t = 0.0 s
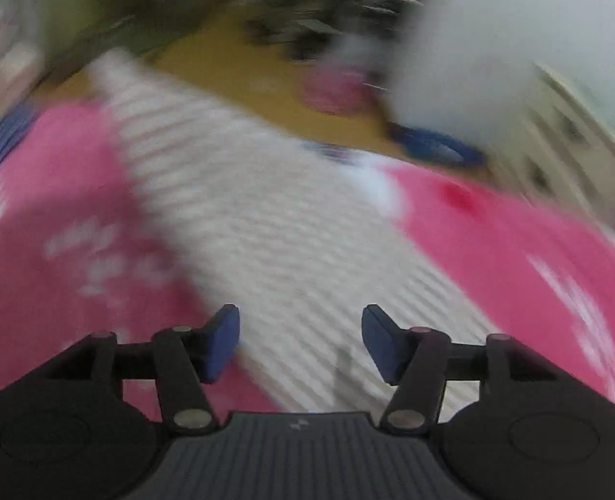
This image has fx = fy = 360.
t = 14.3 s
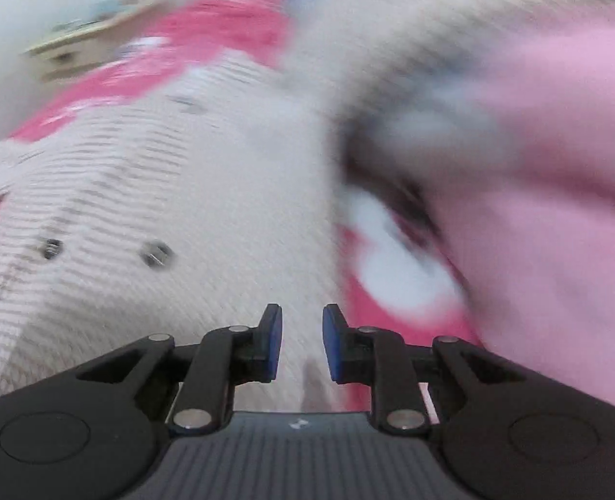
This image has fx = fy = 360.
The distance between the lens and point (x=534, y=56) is 14.7 cm.
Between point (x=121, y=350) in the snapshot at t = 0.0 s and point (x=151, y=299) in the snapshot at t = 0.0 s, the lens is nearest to point (x=121, y=350) in the snapshot at t = 0.0 s.
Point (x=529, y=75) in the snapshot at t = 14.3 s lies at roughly 15.0 cm from the camera.
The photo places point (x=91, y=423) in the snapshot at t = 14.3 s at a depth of 5.0 cm.
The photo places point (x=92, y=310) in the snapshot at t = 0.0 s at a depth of 20.3 cm.
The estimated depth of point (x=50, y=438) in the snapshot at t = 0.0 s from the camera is 4.5 cm.
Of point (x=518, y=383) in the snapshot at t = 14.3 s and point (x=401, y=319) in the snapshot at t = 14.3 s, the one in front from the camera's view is point (x=518, y=383) in the snapshot at t = 14.3 s.
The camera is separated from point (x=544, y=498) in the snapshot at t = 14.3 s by 3.5 cm.
